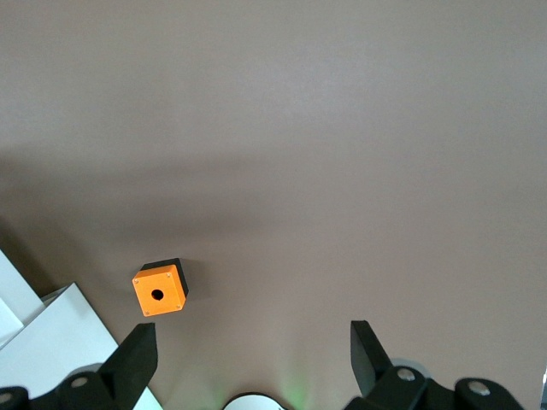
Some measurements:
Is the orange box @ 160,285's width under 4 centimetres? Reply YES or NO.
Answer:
NO.
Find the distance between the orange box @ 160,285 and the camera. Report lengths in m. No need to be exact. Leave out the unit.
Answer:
0.59
